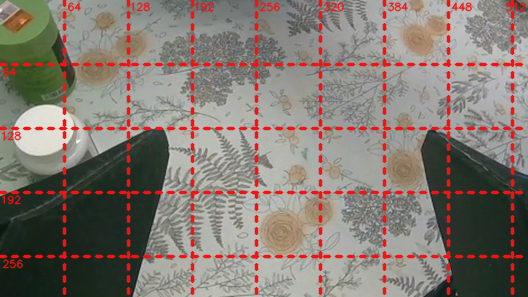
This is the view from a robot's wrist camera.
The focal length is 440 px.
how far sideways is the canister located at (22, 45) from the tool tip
Left by 19.7 cm

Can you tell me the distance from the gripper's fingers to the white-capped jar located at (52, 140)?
23.0 cm

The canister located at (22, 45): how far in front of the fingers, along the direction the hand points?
14.0 cm

